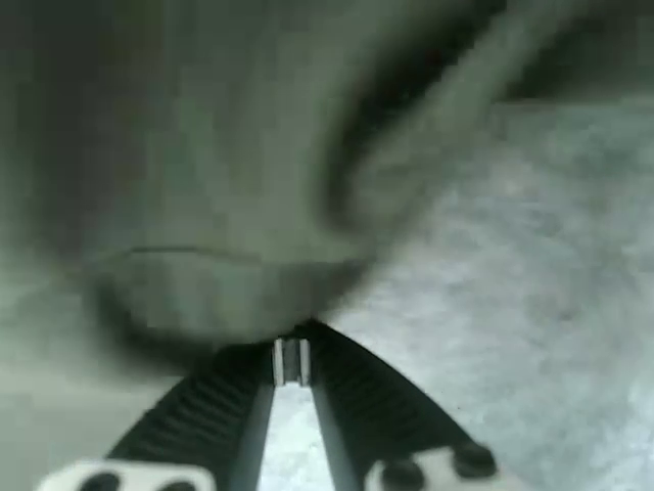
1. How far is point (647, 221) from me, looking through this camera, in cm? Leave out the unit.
11.7
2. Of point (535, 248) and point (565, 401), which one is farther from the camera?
point (565, 401)
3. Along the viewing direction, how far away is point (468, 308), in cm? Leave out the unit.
12.9
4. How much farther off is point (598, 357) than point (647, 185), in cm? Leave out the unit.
3.3
